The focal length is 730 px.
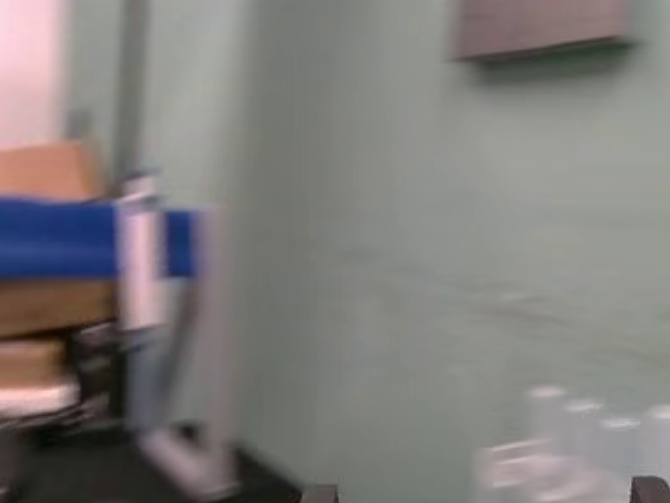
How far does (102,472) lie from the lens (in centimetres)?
76.4

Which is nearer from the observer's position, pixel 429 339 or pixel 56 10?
pixel 429 339

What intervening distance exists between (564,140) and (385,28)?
0.404m

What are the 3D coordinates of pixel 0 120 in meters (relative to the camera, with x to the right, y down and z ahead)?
(-1.069, -0.423, 2.516)

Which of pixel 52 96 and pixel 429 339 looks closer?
pixel 429 339

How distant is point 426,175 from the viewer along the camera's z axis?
3.334ft

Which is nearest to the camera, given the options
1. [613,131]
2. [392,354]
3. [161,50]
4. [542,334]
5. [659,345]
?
[659,345]

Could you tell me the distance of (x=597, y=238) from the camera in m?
0.772

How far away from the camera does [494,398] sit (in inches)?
35.29

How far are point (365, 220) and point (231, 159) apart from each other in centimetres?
48.6

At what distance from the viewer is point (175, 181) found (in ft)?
5.757

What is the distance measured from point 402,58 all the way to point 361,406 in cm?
53.2

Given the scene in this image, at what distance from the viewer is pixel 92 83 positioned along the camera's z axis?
2311 millimetres

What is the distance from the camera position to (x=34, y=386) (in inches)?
71.35

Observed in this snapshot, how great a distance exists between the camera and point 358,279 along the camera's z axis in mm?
1143

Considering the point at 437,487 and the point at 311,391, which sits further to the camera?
the point at 311,391

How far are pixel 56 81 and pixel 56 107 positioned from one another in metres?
0.086

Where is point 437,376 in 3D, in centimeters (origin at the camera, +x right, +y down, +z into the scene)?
(14.1, 17.2, 98.8)

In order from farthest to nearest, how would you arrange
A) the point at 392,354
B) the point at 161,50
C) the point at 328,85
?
the point at 161,50 > the point at 328,85 > the point at 392,354

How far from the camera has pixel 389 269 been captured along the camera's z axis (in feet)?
3.545

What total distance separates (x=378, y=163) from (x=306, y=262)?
9.85 inches

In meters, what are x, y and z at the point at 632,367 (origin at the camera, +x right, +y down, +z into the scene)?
(0.314, 0.123, 0.732)

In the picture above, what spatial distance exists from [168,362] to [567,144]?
1.649 ft
